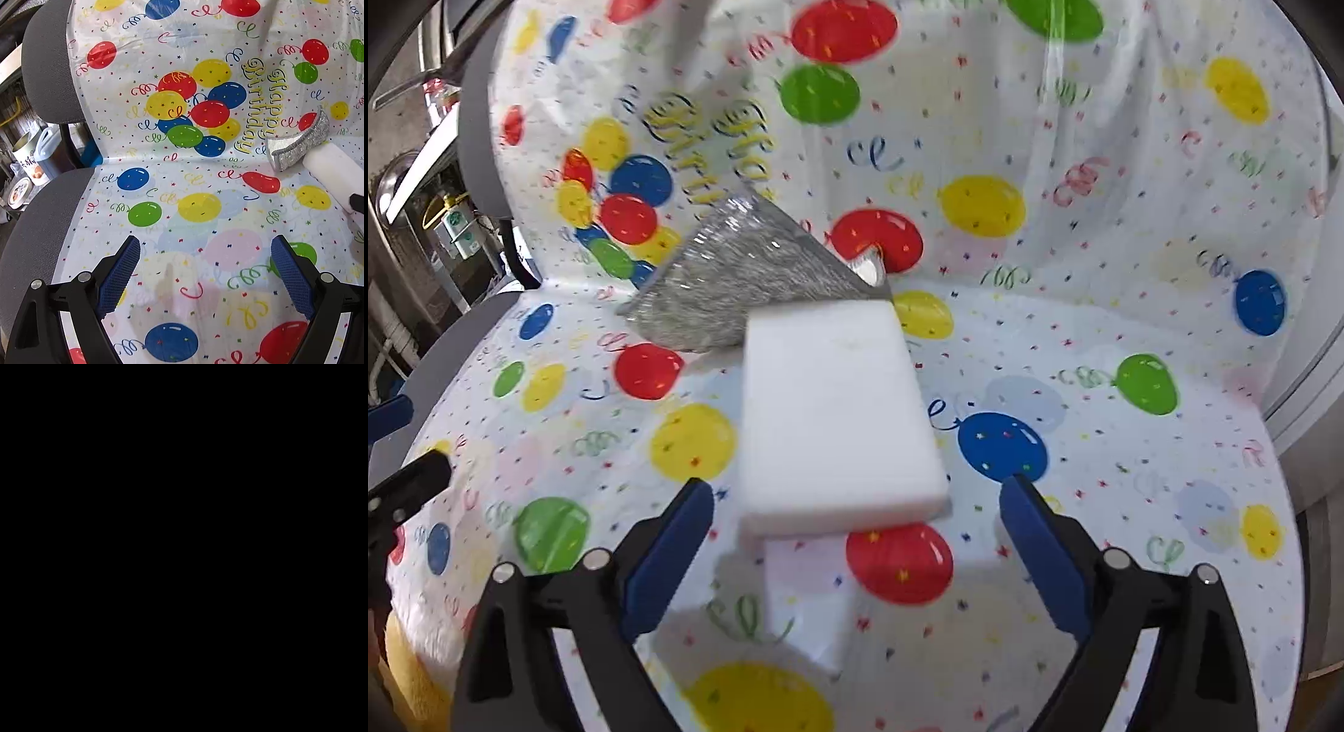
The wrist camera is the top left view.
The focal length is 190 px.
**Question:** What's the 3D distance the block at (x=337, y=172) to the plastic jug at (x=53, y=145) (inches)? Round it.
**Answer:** 35

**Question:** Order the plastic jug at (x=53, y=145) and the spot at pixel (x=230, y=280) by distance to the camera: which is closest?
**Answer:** spot at pixel (x=230, y=280)

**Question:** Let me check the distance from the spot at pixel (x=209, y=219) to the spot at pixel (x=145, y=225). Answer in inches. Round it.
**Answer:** 3

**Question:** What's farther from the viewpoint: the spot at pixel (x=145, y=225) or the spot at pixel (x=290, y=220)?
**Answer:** spot at pixel (x=145, y=225)

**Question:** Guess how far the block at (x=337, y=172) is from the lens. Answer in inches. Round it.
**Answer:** 7

